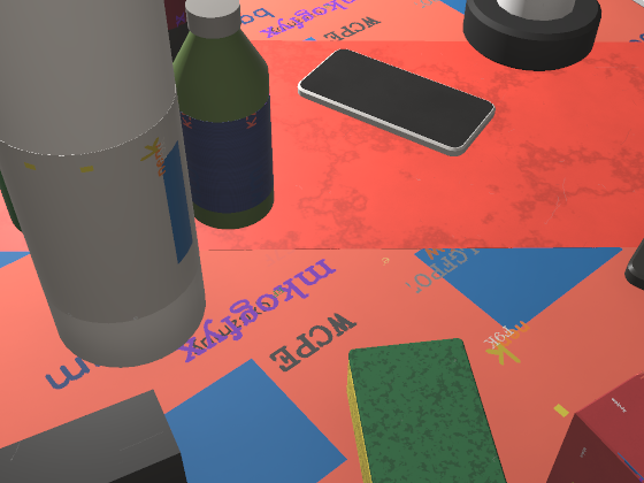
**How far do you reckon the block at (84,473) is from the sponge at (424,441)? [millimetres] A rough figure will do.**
158 mm.

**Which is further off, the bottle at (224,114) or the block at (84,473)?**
The bottle.

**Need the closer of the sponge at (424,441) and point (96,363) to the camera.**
The sponge at (424,441).

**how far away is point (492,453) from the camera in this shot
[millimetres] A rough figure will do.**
394 mm.

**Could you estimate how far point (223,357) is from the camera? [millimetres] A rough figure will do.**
479 mm.

